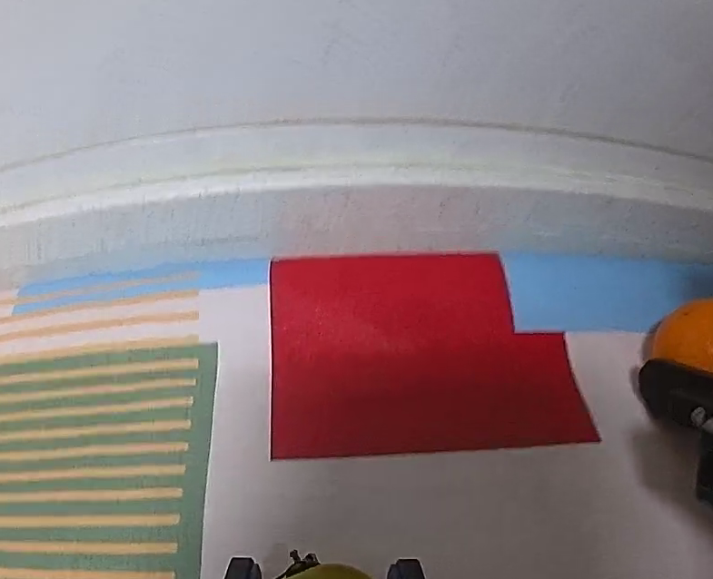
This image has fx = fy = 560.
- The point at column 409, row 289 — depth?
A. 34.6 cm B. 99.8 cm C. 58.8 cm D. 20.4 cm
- D
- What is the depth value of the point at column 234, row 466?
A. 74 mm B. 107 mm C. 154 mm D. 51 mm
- C
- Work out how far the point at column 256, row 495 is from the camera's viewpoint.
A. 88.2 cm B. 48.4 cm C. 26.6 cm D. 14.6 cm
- D
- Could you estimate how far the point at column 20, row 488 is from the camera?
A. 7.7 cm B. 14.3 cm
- B
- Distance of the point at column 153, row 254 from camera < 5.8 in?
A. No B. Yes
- A
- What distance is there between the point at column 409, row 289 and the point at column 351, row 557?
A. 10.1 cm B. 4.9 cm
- A
